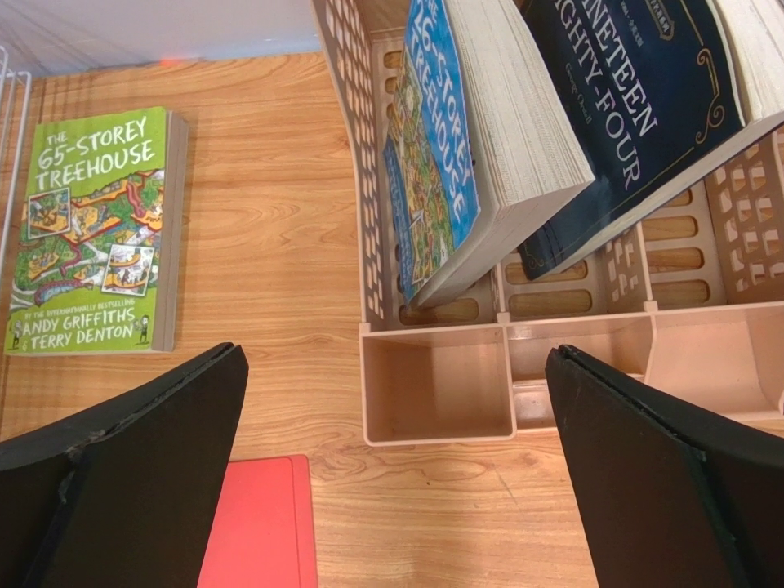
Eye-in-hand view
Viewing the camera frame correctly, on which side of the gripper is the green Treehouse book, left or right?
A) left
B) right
A)
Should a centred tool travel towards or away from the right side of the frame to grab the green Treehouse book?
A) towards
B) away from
B)
